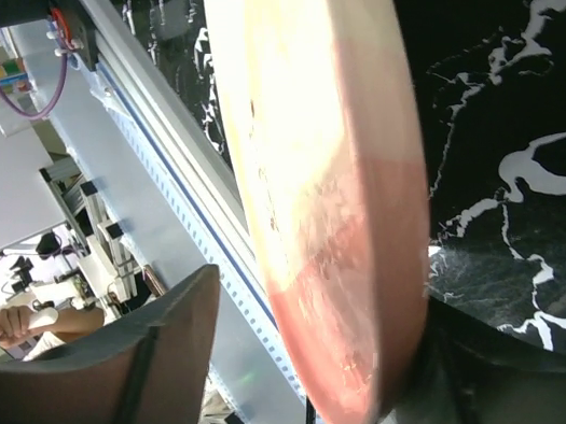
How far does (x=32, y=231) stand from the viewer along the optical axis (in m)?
2.229

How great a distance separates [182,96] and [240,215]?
102 mm

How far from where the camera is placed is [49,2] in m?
0.448

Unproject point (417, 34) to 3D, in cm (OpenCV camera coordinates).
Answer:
(4.7, -6.2, 14.5)

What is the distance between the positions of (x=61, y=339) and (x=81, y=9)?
2.979ft

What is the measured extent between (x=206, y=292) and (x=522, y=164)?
0.360 ft

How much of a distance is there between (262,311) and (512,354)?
1.107 ft

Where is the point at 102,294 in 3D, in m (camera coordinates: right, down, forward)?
(-0.440, 0.203, 1.045)

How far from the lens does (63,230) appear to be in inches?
96.64

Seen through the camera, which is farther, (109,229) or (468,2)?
(109,229)

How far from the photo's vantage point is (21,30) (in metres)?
0.727

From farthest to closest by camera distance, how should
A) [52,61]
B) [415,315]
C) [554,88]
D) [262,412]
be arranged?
1. [52,61]
2. [262,412]
3. [554,88]
4. [415,315]

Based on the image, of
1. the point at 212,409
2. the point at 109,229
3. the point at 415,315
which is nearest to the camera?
the point at 415,315

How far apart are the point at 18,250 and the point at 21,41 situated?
7.511ft

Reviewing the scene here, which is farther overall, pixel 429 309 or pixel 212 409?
pixel 212 409

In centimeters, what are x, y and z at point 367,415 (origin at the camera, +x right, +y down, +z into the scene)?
(2.1, 5.2, 10.5)

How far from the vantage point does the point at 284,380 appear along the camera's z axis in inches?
17.18

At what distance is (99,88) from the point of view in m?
0.481

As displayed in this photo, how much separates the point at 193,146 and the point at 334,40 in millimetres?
294

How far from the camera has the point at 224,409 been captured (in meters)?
0.845

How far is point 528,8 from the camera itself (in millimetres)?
114

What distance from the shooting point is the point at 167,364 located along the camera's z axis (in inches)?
3.58

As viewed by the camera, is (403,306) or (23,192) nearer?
(403,306)
